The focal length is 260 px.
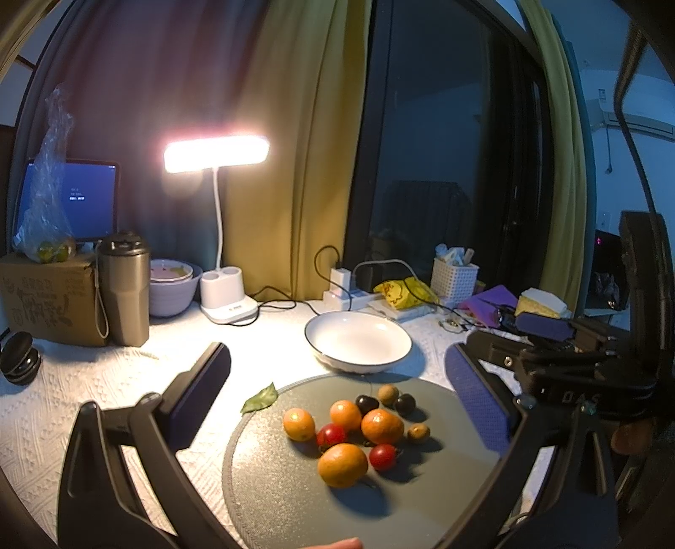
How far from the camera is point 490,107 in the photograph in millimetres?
862

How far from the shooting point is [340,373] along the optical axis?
1.146 ft

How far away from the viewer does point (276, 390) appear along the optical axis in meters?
0.30

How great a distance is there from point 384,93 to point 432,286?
55.6 centimetres

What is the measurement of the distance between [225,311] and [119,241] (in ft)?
0.80

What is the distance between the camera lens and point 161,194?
43.5cm

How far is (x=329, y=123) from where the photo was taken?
46.6 cm

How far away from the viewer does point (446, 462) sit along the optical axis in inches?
7.87

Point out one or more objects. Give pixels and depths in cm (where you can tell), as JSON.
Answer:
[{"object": "lit desk lamp", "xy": [228, 295], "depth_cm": 47.7}, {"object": "green leaf", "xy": [260, 398], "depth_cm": 27.7}, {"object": "grey round mat", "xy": [274, 485], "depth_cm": 16.6}, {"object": "metal tumbler", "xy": [125, 287], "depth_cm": 26.9}, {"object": "empty white bowl", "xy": [359, 342], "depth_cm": 43.4}, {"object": "cardboard box", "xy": [46, 295]}]

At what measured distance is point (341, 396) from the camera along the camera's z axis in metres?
0.30

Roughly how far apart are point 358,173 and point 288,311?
37.6cm

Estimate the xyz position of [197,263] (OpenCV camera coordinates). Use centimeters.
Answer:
(-28.2, -1.9, 47.5)

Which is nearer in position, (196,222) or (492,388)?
(492,388)

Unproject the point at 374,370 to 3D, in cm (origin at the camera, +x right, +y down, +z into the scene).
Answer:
(5.4, 13.7, 34.0)

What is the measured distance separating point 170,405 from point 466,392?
106 mm

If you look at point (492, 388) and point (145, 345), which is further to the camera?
point (145, 345)

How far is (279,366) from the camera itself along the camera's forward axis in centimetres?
35.0
